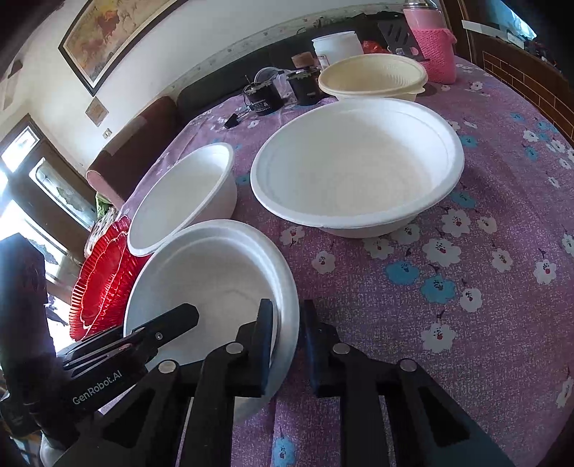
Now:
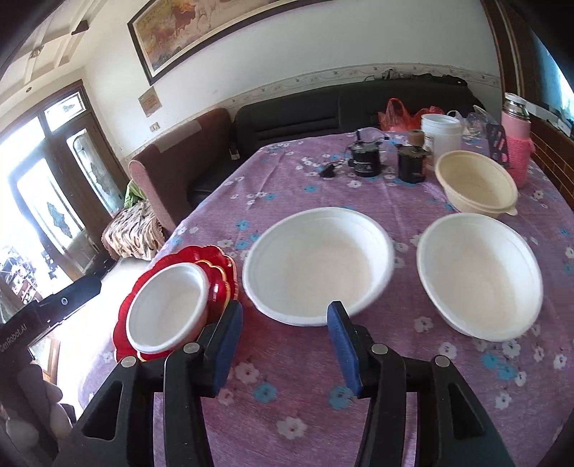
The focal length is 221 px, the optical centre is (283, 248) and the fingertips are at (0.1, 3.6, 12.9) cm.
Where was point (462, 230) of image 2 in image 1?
[333, 121]
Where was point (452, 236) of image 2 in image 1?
[318, 132]
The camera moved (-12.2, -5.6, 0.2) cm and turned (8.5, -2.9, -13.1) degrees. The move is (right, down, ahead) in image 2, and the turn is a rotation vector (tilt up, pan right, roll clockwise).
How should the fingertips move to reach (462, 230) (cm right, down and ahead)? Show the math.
Match in image 1: (333, 121)
Lens distortion: too large to triangulate
Depth ≈ 18.6 cm
Right of the camera ≈ 20.0 cm
Down from the camera ≈ -2.0 cm
From the fingertips = (right, down, depth) − fingertips = (20.0, -2.0, 18.6) − (0.1, 3.6, 12.9) = (19.9, -5.6, 5.7) cm
If I closed now, would that point be between the fingertips? no
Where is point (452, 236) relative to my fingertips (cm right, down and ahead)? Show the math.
Match in image 1: (318, 132)
Lens distortion: too large to triangulate
Depth ≈ 18.8 cm
Right of the camera ≈ 18.3 cm
Down from the camera ≈ -1.2 cm
From the fingertips = (right, down, depth) − fingertips = (18.3, -1.2, 18.8) − (0.1, 3.6, 12.9) = (18.2, -4.8, 5.9) cm
If I closed now, would that point be between the fingertips? no
